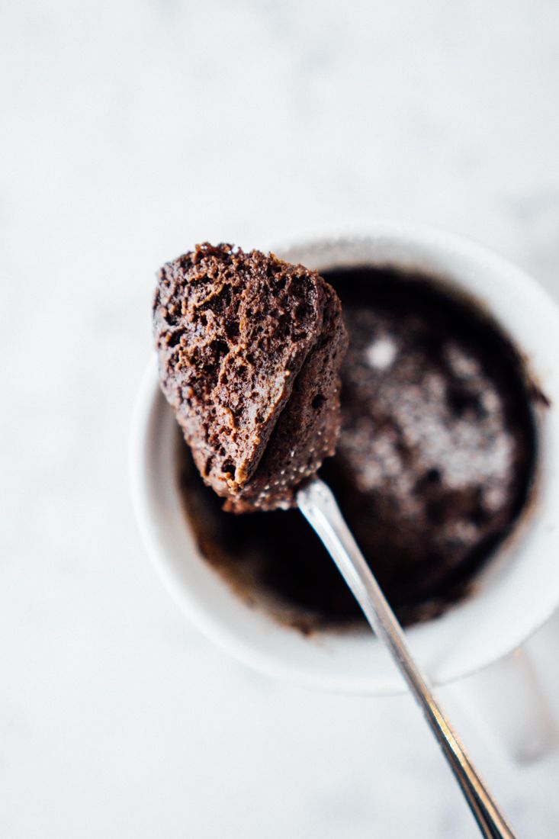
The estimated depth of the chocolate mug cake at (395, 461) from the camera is 22.7 centimetres.
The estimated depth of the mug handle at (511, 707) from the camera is 21.1 centimetres.
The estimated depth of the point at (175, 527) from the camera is 21.1 centimetres.
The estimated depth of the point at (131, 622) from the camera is 24.7 centimetres.
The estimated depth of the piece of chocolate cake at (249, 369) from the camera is 17.2 centimetres.
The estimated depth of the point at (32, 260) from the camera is 24.6 centimetres.
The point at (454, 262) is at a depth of 20.6 centimetres.
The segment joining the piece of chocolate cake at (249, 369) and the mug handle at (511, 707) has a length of 9.5 centimetres.
